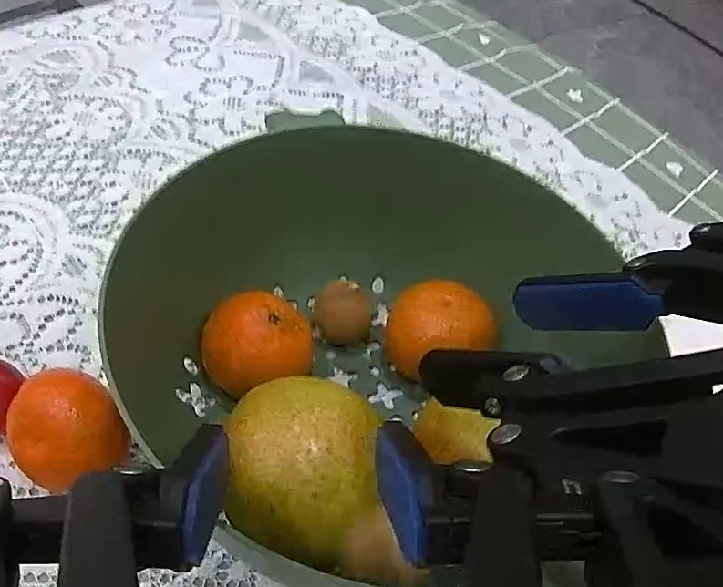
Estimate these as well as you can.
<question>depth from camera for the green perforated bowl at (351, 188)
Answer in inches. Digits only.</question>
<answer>11.7</answer>
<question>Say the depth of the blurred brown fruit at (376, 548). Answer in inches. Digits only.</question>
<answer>7.6</answer>
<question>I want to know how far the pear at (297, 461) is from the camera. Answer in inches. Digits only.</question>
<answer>8.0</answer>
